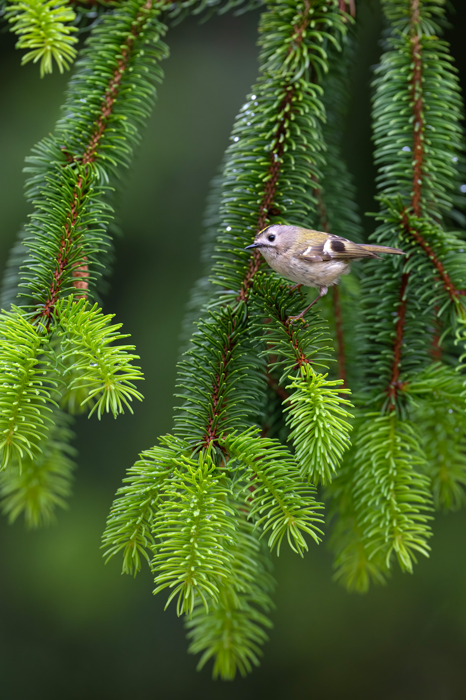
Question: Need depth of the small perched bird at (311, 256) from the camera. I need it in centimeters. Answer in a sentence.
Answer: The small perched bird at (311, 256) has a depth from the camera of 37.5 cm.

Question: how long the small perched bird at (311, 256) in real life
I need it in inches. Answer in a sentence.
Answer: Based on the photo, the length of the small perched bird at (311, 256) is estimated at 3.5 in.

